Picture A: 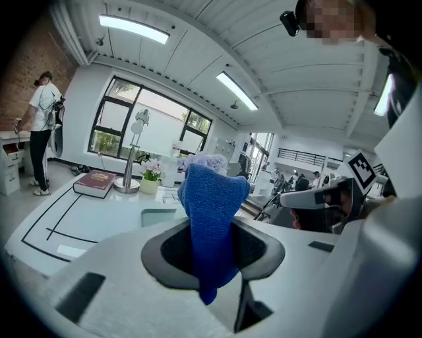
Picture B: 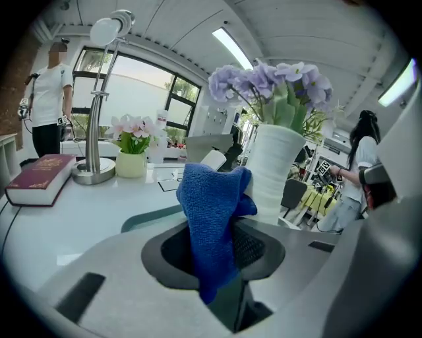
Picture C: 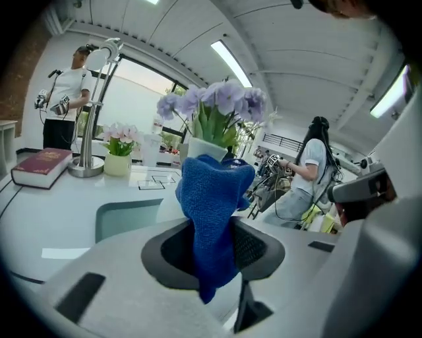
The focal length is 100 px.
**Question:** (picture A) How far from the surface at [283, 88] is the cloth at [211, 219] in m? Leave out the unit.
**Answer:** 2.56

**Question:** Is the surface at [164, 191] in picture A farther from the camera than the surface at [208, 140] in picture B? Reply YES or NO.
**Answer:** NO.

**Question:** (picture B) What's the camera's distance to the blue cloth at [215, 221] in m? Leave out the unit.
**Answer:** 0.08

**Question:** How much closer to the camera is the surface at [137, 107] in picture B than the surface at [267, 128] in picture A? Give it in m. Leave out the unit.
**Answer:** 1.11

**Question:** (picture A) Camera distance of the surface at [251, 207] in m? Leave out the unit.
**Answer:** 2.73

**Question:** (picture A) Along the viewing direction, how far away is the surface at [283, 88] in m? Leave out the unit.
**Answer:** 1.41

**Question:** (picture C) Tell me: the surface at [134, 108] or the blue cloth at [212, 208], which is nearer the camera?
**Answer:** blue cloth at [212, 208]

